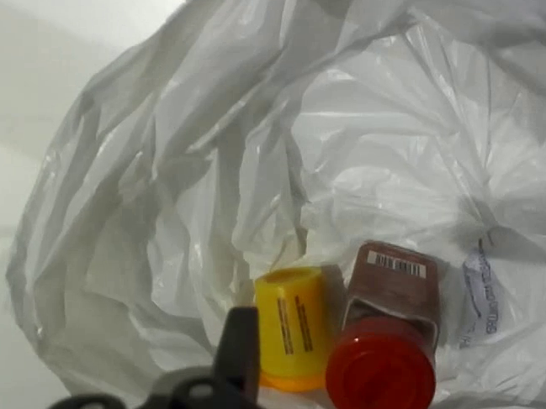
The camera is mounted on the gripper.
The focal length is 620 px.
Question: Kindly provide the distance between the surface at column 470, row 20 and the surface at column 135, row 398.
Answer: 23.6 cm

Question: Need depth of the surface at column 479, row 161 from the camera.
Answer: 30.4 cm

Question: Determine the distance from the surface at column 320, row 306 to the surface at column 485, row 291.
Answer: 8.7 cm

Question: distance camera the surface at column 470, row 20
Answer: 26.2 cm

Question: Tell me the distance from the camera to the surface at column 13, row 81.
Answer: 35.9 cm

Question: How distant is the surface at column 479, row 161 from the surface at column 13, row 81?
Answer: 25.8 cm

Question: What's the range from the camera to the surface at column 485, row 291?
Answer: 31.8 cm

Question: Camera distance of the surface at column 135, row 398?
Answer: 30.7 cm

